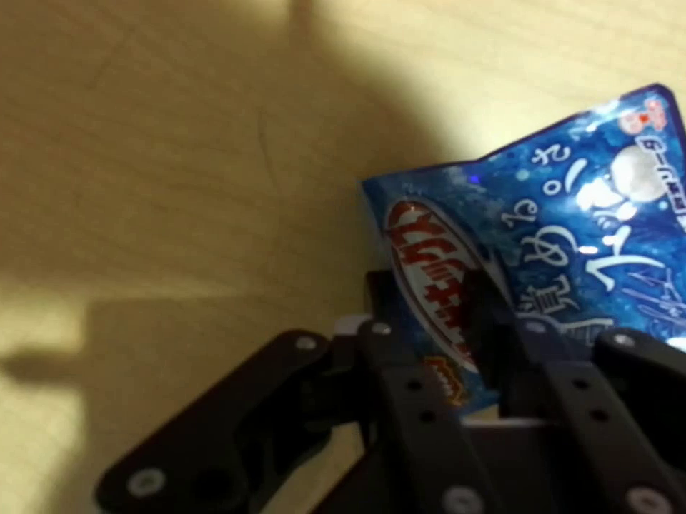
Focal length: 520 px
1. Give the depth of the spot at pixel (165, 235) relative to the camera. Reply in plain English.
In this image, the depth of the spot at pixel (165, 235) is roughly 193 millimetres.
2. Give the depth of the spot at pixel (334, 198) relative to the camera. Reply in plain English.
In this image, the depth of the spot at pixel (334, 198) is roughly 192 millimetres.
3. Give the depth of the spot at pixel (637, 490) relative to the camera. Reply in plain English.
In this image, the depth of the spot at pixel (637, 490) is roughly 72 millimetres.
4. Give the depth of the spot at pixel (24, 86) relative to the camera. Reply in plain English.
In this image, the depth of the spot at pixel (24, 86) is roughly 201 millimetres.
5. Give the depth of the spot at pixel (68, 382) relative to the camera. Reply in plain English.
In this image, the depth of the spot at pixel (68, 382) is roughly 191 millimetres.
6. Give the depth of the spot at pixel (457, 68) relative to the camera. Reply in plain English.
In this image, the depth of the spot at pixel (457, 68) is roughly 194 millimetres.
